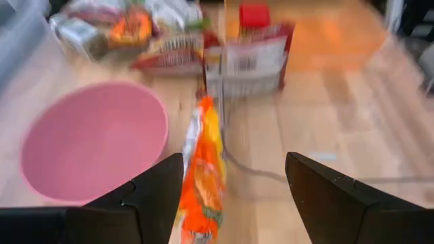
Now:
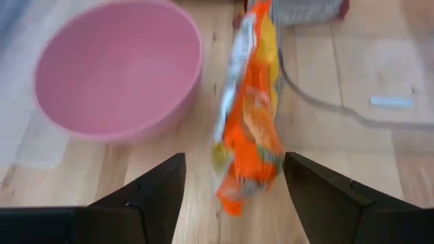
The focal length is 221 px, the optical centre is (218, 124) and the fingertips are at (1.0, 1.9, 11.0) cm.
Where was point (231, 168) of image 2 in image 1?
[183, 224]
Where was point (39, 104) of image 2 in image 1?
[22, 172]
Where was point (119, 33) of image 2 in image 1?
[99, 109]
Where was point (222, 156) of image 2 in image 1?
[178, 214]
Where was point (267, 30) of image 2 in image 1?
[211, 118]
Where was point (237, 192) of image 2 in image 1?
[193, 241]
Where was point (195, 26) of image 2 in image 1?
[163, 105]
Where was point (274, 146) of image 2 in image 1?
[217, 205]
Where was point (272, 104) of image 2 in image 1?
[219, 170]
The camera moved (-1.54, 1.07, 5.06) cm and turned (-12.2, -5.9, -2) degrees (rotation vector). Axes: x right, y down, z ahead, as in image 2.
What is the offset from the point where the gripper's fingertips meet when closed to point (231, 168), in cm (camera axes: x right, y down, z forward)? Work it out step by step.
In image 1: (183, 224)
Lens distortion: small
Corrected for the turn = (183, 224) rotated by (12.2, 5.9, 2) degrees = (205, 170)
Disparity in x = 205 − 231 = -26 px
Pixels from centre = 205 − 218 = -13 px
Depth = (focal length × move right − pixels from centre × move ahead) / disparity = (221 × (-1.54) − (-13) × 5.06) / (-26) = (-340.34 − (-65.78)) / (-26) = -274.56 / (-26) = 10.6 cm
Right of the camera = (x − centre x) × depth / focal length = (231 − 218) × 10.6 / 221 = 0.6 cm
Down from the camera = (y − centre y) × depth / focal length = (168 − 124) × 10.6 / 221 = 2.1 cm
Offset = (right, down, depth) − fingertips = (0.6, 2.1, 10.6) − (1.0, 1.9, 11.0) = (-0.4, 0.2, -0.4) cm
Would the fingertips close on that exact spot? yes
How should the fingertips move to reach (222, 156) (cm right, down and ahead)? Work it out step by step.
In image 1: (178, 214)
Lens distortion: small
Corrected for the turn = (178, 214) rotated by (12.2, 5.9, 2) degrees = (201, 161)
Disparity in x = 201 − 222 = -21 px
Pixels from centre = 201 − 218 = -17 px
Depth = (focal length × move right − pixels from centre × move ahead) / disparity = (221 × (-1.54) − (-17) × 5.06) / (-21) = (-340.34 − (-86.02)) / (-21) = -254.32 / (-21) = 12.1 cm
Right of the camera = (x − centre x) × depth / focal length = (222 − 218) × 12.1 / 221 = 0.2 cm
Down from the camera = (y − centre y) × depth / focal length = (156 − 124) × 12.1 / 221 = 1.8 cm
Offset = (right, down, depth) − fingertips = (0.2, 1.8, 12.1) − (1.0, 1.9, 11.0) = (-0.8, -0.1, 1.1) cm
Would the fingertips close on that exact spot? maybe
